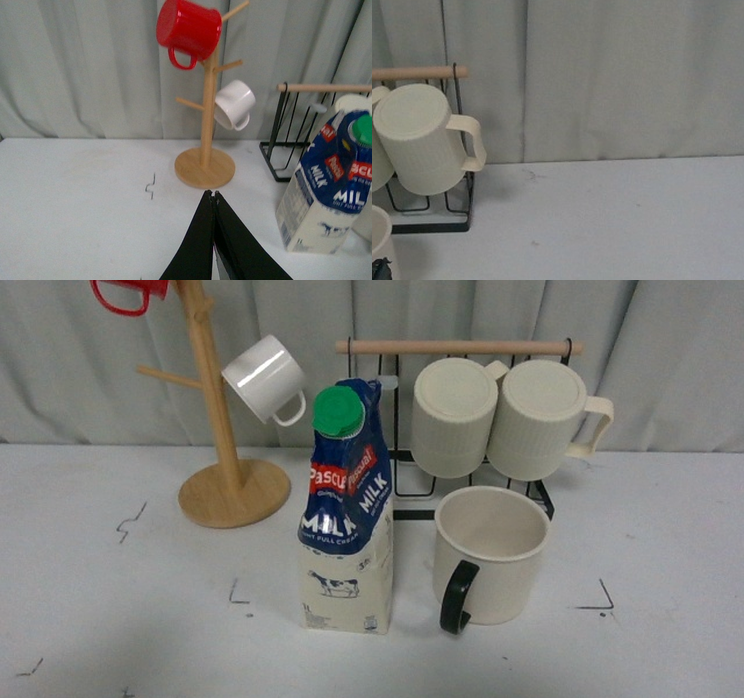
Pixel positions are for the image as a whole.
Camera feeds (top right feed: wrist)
Assess if the surface at (447,117) is at a larger distance from the camera than the surface at (696,142). Answer yes or no. -> no
Measure the straight-line distance from the surface at (707,238) to the surface at (447,117). No need to be exact. -> roughly 0.32 m
Is the surface at (486,29) nearer than 0.3 m to the camera or not? Answer yes or no. -> no
Tell me the distance between the camera and the surface at (672,218). No need to be exact. -> roughly 0.54 m
What's the camera depth reading for the surface at (524,29)? No need to be exact. -> roughly 0.53 m
Estimate how far from the lens the surface at (476,206) is. No need to be exact. -> roughly 0.55 m
Can you tell how far the surface at (707,238) is from the camera? No need to be exact. -> roughly 0.51 m
What's the length of the vector from the surface at (476,206) to the surface at (524,29)? No need to be exact. -> roughly 0.22 m
